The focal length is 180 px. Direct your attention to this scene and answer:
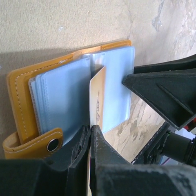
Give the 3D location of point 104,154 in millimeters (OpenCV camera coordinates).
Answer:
(3, 27, 83)

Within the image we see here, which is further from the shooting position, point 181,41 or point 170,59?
point 181,41

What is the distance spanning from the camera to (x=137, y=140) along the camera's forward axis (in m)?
0.333

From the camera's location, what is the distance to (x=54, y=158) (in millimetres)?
78

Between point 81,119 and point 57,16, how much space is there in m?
0.082

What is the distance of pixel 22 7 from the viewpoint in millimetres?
108

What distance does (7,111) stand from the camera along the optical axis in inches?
4.65

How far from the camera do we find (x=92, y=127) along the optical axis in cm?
13.4

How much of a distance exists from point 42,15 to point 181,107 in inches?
6.28

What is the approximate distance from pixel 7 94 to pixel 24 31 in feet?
0.138

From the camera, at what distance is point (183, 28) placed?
1.205 ft

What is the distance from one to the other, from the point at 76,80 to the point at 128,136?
0.620 ft

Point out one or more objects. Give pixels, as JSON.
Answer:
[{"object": "clear bluish sleeves", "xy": [61, 98]}]

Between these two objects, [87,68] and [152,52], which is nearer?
[87,68]

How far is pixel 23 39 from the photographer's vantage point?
11.3 cm

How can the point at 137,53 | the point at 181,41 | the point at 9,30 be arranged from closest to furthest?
the point at 9,30 → the point at 137,53 → the point at 181,41

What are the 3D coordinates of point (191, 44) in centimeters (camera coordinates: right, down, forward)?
(24.2, -13.9, 45.0)

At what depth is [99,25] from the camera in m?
0.165
